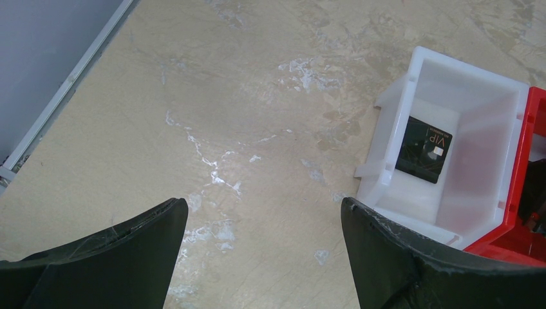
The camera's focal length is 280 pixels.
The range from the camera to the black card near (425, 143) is 13.0 inches.
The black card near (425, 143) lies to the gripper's right.
